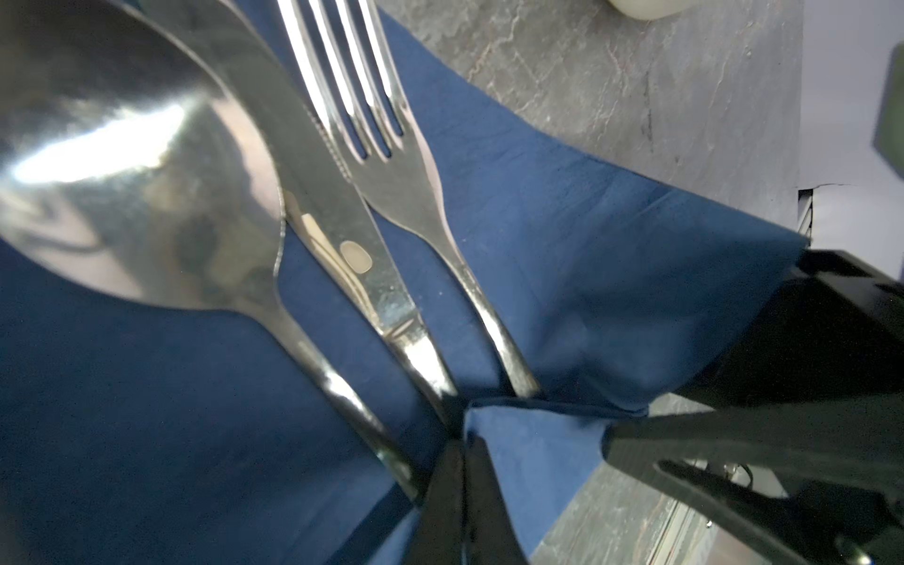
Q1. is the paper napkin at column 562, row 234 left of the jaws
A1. No.

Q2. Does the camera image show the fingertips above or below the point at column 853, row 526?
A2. In the camera image, the fingertips are above the point at column 853, row 526.

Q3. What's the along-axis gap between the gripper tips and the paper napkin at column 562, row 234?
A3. Close to 2.1 in.

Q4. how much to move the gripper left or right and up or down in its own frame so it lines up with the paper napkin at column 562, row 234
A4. The gripper should go 1.6 in right and 1.9 in up.

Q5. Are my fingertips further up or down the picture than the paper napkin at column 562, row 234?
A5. The fingertips are further down in the picture.

